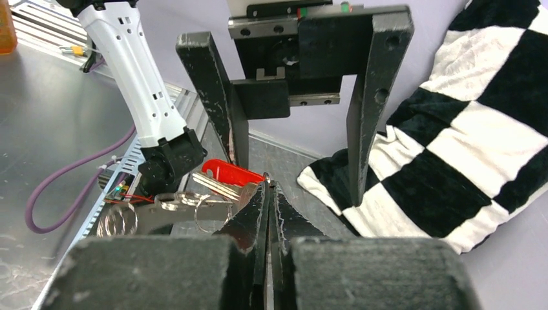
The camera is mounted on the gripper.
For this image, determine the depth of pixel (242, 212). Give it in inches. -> About 4.0 in
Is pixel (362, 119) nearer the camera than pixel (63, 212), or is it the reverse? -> Pixel (362, 119)
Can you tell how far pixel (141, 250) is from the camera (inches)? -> About 1.3 in
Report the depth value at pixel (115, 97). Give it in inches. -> About 24.5 in
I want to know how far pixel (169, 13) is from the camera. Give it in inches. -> About 24.0 in
